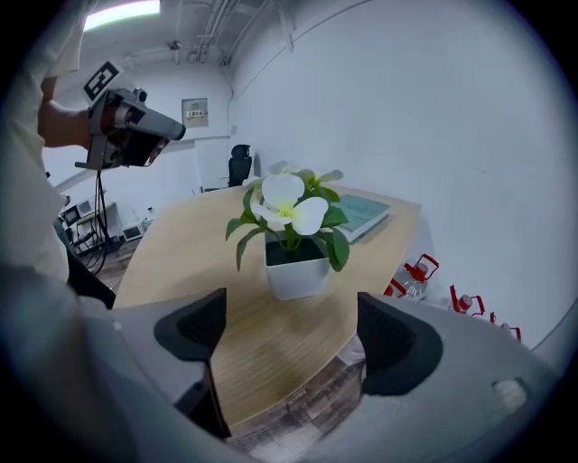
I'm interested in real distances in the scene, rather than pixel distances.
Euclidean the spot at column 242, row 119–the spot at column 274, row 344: 251 centimeters
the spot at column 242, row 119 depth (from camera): 173 centimeters
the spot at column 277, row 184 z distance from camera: 10 centimeters
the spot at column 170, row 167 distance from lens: 178 centimeters
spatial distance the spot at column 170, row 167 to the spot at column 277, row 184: 280 centimeters
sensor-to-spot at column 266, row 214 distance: 10 centimeters
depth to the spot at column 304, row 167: 108 centimeters
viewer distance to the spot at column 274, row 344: 11 centimeters
